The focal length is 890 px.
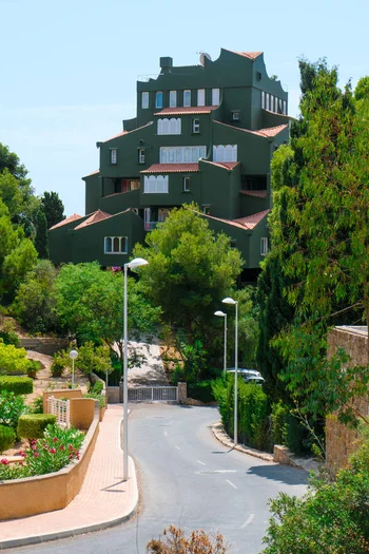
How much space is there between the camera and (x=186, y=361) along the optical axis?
56.1m

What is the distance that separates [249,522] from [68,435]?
674cm

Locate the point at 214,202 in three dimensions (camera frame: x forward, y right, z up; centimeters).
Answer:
(6413, 216, 539)

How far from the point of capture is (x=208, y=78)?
6880 centimetres

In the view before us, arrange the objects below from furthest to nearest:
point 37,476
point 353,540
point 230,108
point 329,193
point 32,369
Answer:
point 230,108
point 32,369
point 37,476
point 329,193
point 353,540

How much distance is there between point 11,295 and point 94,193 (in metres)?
15.0

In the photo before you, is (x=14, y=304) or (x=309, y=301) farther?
(x=14, y=304)

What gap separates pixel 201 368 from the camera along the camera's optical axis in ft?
185

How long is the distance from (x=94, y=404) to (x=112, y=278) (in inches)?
811

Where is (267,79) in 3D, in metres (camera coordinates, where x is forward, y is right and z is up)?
(70.51, 6.55, 15.60)

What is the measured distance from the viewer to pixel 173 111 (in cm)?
6854

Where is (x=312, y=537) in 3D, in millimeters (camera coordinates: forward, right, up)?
(10069, 1445, -2939)

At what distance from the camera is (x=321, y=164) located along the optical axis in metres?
14.1

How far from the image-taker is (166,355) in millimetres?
59222

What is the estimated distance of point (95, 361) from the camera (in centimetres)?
5260

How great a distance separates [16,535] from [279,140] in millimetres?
51004

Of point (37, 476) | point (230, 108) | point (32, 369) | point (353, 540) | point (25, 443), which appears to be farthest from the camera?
point (230, 108)

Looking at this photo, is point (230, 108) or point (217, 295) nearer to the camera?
point (217, 295)

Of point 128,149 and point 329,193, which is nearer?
point 329,193

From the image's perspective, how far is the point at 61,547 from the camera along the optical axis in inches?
673

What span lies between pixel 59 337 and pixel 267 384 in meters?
29.0

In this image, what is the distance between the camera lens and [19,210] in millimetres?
78967

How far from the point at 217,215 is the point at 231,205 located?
1300 millimetres
